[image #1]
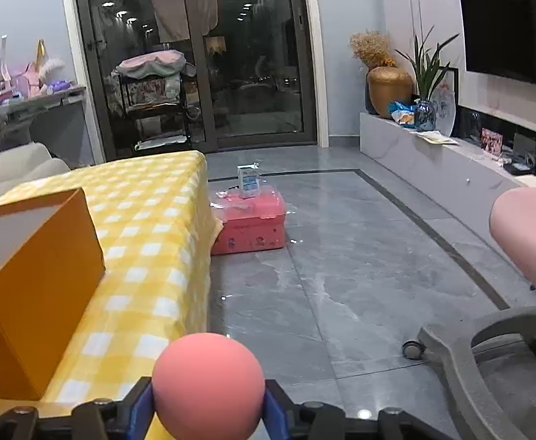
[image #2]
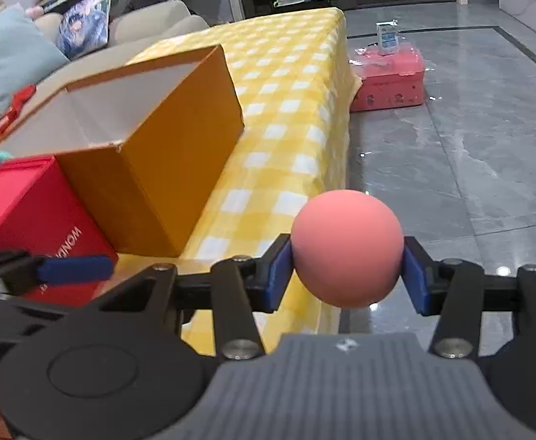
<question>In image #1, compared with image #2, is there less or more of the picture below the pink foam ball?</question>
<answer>less</answer>
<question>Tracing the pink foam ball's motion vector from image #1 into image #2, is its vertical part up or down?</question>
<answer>up</answer>
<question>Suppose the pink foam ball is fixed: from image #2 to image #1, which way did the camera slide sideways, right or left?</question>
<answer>right</answer>
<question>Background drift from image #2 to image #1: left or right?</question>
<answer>left</answer>
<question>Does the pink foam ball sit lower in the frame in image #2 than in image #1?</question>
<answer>no</answer>
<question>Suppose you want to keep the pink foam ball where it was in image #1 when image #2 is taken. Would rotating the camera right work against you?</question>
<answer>no</answer>
